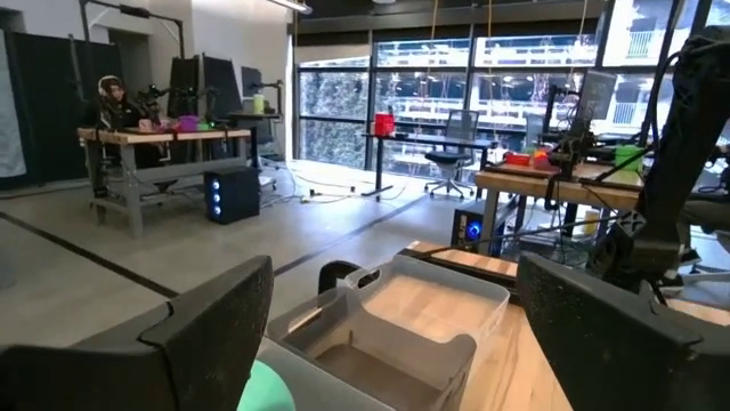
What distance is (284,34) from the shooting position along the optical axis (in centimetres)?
552.1

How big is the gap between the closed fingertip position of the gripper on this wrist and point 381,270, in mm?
510

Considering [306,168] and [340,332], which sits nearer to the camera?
[340,332]

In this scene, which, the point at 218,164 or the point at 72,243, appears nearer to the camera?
the point at 72,243

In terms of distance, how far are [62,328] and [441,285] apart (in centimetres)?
216.4

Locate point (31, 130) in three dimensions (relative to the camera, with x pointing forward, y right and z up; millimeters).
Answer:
(4100, -3769, 878)

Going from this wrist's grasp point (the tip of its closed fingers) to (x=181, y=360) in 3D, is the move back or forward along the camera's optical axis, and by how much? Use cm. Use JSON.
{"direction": "back", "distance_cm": 4.7}

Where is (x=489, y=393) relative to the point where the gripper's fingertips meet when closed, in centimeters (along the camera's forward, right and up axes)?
(31.5, 13.2, -19.4)

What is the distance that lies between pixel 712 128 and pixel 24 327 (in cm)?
270.3

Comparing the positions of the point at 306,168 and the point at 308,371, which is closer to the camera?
the point at 308,371

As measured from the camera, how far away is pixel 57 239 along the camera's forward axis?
9.928 feet

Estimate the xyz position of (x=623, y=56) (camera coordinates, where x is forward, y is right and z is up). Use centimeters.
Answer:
(364.4, 255.3, 152.0)

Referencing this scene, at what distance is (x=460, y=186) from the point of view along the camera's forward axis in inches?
187.14

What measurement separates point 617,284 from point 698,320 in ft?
1.887

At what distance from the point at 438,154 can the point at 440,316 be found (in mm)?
4107

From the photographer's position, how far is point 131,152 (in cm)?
305.3

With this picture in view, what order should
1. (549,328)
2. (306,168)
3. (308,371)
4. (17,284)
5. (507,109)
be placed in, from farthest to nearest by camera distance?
1. (306,168)
2. (507,109)
3. (17,284)
4. (308,371)
5. (549,328)

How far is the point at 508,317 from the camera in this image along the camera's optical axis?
583 millimetres

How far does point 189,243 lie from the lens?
303.3 cm

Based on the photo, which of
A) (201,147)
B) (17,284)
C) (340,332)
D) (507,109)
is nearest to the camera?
(340,332)

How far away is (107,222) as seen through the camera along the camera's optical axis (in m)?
3.464

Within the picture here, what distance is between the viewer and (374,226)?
140.08 inches

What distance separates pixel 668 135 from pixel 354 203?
12.789ft

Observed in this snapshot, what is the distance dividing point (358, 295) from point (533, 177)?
5.139ft

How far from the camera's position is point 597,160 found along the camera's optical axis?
221.6 centimetres

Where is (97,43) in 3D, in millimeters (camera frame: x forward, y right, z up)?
(4225, -3121, 1908)

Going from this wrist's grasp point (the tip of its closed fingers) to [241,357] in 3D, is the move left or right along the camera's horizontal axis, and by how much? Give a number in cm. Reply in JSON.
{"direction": "left", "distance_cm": 3.9}
